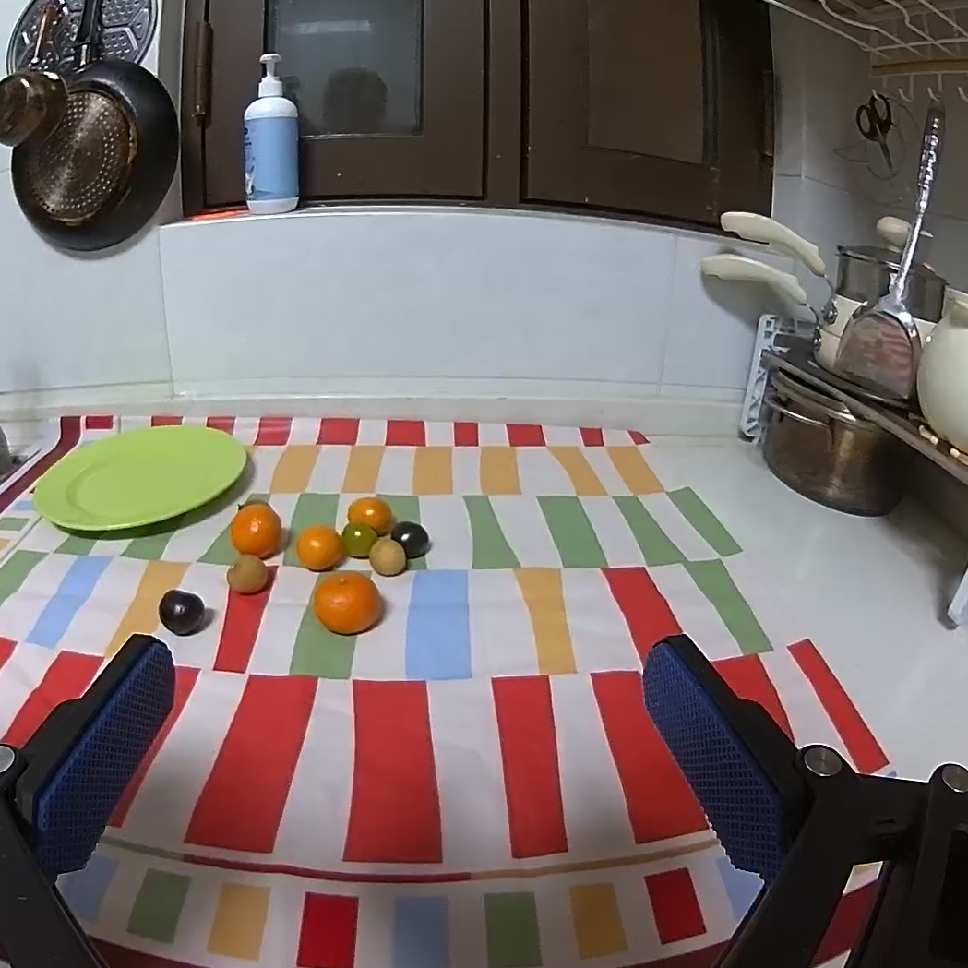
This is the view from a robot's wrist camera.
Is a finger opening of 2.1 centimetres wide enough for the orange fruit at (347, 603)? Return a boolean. false
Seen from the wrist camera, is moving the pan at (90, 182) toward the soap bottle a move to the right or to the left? right
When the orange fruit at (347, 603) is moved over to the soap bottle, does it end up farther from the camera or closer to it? farther
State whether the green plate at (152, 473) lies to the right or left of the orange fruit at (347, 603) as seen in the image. left
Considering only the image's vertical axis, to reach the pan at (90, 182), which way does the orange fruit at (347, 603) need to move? up
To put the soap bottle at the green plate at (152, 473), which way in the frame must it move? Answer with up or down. down
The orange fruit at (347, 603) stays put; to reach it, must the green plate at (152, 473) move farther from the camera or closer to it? closer
